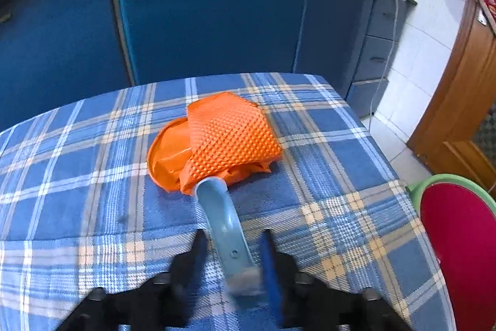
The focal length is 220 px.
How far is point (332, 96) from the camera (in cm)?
23.2
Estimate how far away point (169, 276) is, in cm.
8.0
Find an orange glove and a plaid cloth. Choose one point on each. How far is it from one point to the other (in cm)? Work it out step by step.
Orange glove: at (227, 140), depth ≈ 13.0 cm
Plaid cloth: at (63, 212), depth ≈ 13.7 cm
Offset across the image ≈ 14.1 cm
Depth offset = 13.7 - 13.0 = 0.7 cm
Total distance = √(offset across the image² + depth offset²) = √(14.1² + 0.7²) = 14.1 cm
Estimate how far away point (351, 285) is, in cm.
10.9
